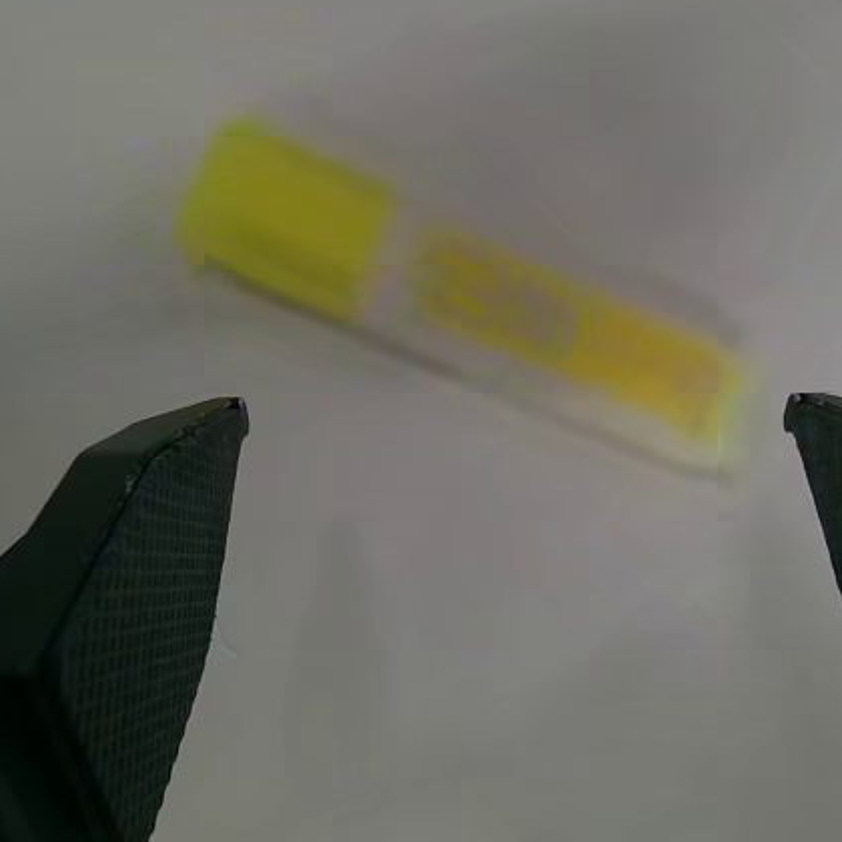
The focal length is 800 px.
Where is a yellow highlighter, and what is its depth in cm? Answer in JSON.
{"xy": [315, 231], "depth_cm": 14.8}
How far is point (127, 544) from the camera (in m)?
0.066
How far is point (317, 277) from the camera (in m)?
0.147
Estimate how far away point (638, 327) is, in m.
0.162
